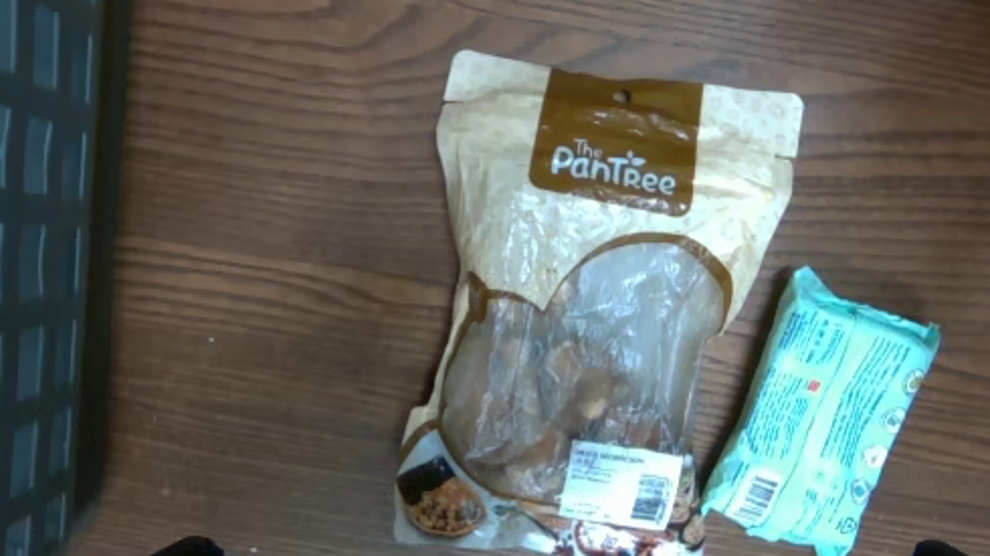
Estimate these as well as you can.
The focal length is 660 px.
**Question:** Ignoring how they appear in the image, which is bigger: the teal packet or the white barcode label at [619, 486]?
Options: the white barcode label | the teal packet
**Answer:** the teal packet

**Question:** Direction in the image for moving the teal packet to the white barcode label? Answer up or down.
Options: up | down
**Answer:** down

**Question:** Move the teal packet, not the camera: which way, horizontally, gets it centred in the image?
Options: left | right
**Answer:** left

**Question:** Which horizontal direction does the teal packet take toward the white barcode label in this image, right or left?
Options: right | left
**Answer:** left

